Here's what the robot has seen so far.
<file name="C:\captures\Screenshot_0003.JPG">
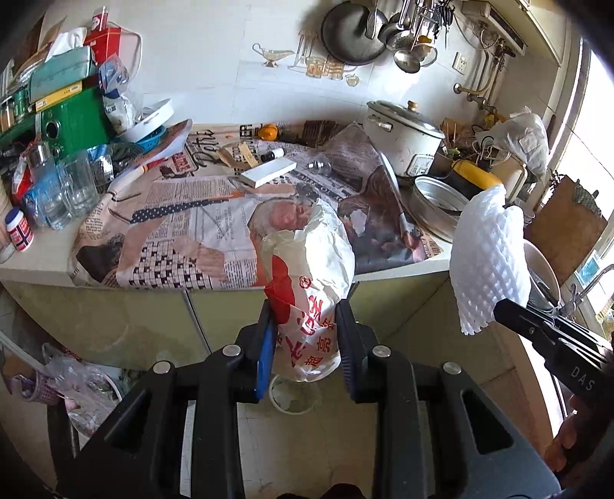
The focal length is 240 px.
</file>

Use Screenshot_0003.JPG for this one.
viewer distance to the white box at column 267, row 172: 511 millimetres
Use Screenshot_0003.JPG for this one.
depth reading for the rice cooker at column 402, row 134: 518 millimetres
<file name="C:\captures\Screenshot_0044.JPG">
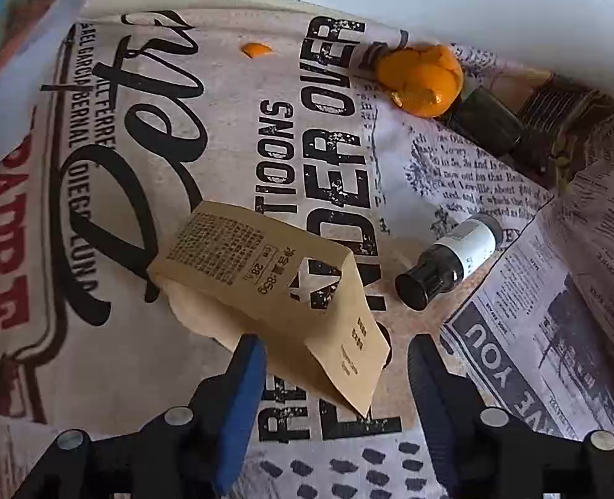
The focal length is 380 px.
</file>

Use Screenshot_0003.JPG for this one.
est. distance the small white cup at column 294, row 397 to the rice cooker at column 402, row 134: 938 millimetres
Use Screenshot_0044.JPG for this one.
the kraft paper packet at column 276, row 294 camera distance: 120 millimetres
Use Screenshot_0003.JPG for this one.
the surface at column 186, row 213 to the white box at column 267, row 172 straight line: 209 millimetres
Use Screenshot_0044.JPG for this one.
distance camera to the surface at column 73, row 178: 176 millimetres
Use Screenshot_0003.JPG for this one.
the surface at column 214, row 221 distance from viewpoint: 389 millimetres
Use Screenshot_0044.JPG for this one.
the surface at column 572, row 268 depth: 248 millimetres
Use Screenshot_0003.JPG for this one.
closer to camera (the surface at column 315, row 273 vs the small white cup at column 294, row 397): the surface at column 315, row 273
